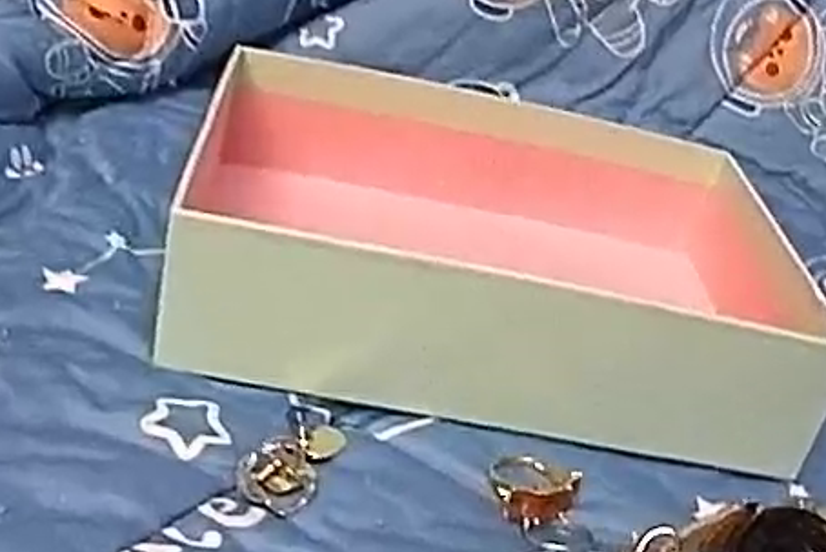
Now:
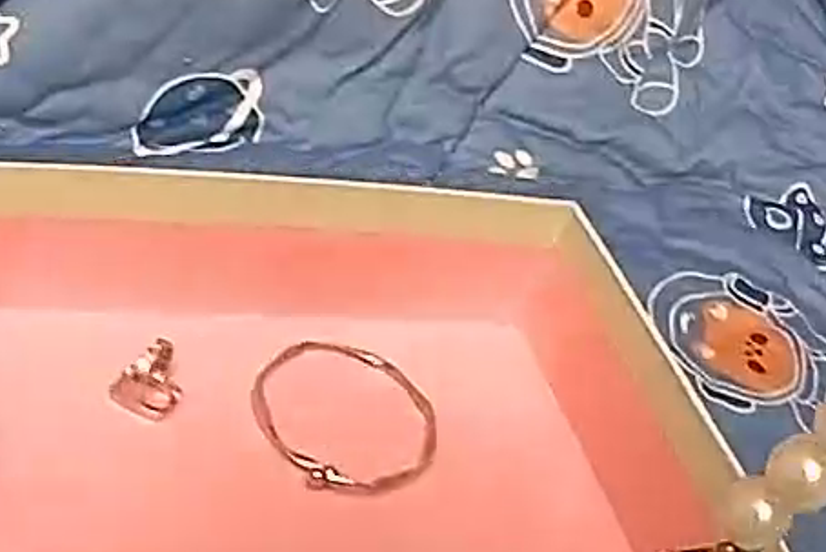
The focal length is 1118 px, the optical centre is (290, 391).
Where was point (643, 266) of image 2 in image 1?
[800, 248]
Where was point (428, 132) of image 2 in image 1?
hidden
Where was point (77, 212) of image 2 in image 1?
[369, 108]
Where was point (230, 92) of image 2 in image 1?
hidden
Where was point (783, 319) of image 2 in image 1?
out of view
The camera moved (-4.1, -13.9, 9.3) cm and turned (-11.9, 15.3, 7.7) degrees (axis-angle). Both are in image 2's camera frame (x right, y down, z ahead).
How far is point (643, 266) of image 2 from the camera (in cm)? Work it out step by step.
Same point in image 1: (800, 248)
Lens distortion: too large to triangulate
Depth ≈ 38.8 cm
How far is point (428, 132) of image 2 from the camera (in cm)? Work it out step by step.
Same point in image 1: hidden, so can't triangulate
Depth ≈ 41.0 cm
